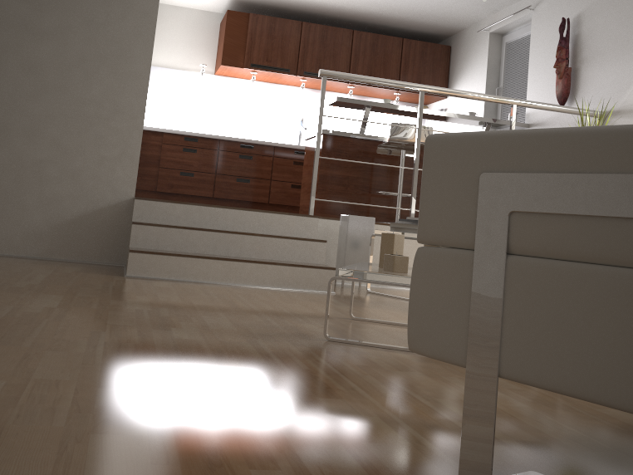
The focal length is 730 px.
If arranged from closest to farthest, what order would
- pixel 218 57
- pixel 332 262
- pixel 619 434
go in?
pixel 619 434, pixel 332 262, pixel 218 57

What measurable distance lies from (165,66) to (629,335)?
7917 millimetres

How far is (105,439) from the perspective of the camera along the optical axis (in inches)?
49.9

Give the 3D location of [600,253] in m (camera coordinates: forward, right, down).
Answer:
(1.05, 0.40, 0.02)

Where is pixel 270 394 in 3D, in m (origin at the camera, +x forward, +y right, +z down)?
(1.71, -0.11, 0.35)

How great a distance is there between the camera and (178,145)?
7761mm

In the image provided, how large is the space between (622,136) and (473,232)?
0.95 ft

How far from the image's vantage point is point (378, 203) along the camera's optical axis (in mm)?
6586

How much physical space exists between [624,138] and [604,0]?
17.7ft

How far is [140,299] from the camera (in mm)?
3169

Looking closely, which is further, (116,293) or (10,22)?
(10,22)

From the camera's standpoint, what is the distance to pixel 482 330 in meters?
1.19

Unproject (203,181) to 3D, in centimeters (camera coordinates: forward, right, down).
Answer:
(785, -123, -61)

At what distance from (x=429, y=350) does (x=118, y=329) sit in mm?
1363

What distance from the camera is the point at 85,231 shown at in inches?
186

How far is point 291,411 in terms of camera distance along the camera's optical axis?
158 centimetres

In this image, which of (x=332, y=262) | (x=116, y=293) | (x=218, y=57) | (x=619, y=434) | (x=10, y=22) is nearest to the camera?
(x=619, y=434)

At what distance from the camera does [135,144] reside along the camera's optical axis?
188 inches

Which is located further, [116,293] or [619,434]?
[116,293]

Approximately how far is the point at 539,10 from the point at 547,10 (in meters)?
0.13

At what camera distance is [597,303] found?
1.05m

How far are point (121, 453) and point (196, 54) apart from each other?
770 cm
